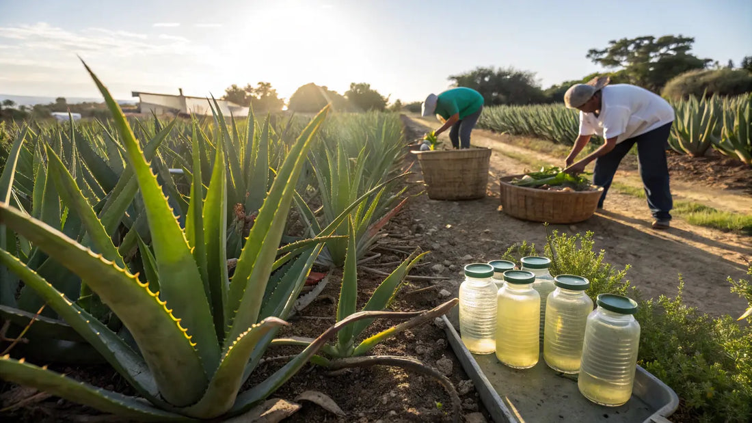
(1) how far away is the man in white shirt from the camera in this shot
Options: 3.45 meters | 1.71 meters
Solution: 3.45 meters
(2) Which of the pile of cut leaves and pixel (x=108, y=279) is at the greater distance from the camera?
Options: pixel (x=108, y=279) | the pile of cut leaves
Solution: the pile of cut leaves
(3) Can you tell how far the woven wicker basket near (x=547, y=203) is from the camera?
Options: 8.63 meters | 3.17 meters | 5.23 meters
Solution: 3.17 meters
